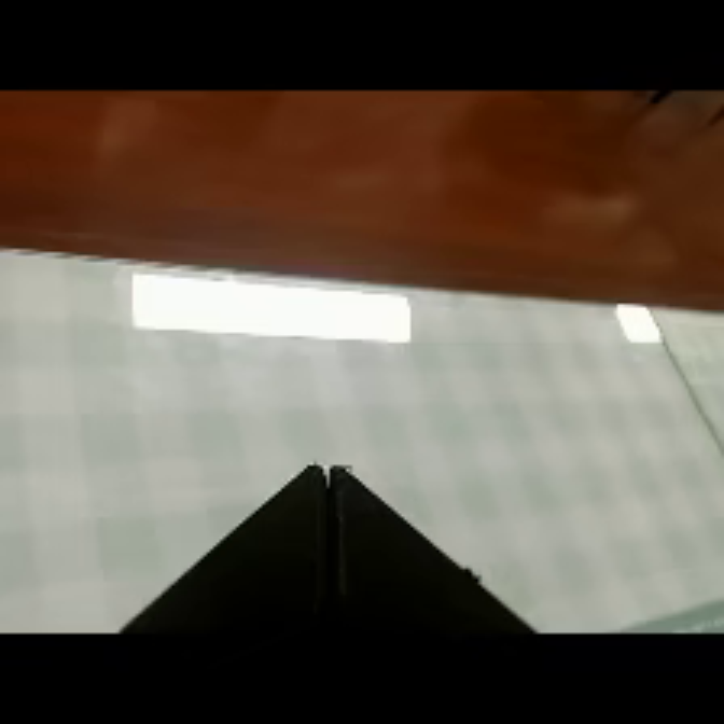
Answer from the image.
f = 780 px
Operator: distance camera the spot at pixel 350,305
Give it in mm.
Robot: 709 millimetres
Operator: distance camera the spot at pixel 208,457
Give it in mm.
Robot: 558 millimetres
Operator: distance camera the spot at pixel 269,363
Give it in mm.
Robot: 629 millimetres
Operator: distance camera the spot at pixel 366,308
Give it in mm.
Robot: 717 millimetres
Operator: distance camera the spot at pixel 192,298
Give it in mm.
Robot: 623 millimetres
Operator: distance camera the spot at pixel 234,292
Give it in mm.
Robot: 649 millimetres
